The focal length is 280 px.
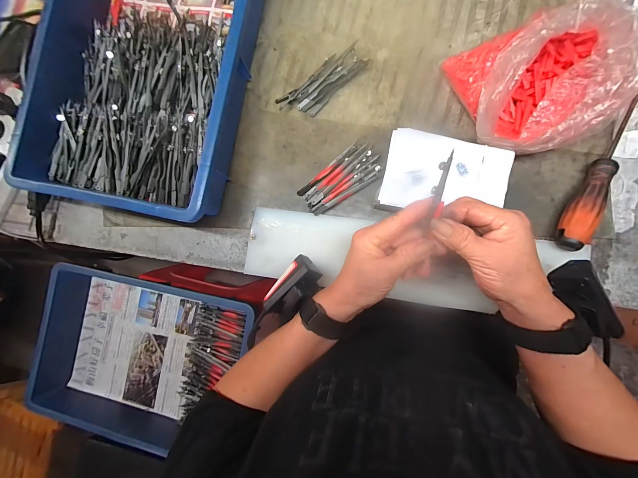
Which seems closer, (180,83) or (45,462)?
(180,83)

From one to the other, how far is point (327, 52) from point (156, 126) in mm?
252

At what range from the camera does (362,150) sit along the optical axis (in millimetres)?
356

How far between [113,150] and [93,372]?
51.6cm

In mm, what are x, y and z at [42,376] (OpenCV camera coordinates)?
(-555, 276, 562)

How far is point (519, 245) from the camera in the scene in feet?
0.737

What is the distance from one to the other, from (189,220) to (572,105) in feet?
1.442

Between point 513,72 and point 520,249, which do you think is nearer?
point 520,249

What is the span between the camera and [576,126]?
11.02 inches

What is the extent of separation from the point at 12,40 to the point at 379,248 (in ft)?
2.296

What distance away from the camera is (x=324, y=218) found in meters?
0.373

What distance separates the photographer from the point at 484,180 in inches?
12.06

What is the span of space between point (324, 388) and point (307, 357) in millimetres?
42

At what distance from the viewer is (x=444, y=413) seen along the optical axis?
0.225 m

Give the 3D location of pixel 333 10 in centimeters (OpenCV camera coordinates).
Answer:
(2.0, -32.4, 39.6)

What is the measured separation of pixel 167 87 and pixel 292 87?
6.75 inches

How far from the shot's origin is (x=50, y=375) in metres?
0.574

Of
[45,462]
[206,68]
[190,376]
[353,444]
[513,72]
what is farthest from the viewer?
[45,462]

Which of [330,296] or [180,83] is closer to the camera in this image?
[330,296]

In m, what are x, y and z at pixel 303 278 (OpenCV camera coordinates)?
(-0.016, 0.043, 0.299)

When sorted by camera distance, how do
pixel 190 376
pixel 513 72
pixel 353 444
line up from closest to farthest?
pixel 353 444
pixel 513 72
pixel 190 376

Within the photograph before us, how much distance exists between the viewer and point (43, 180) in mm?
385

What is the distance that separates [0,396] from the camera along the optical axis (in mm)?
799
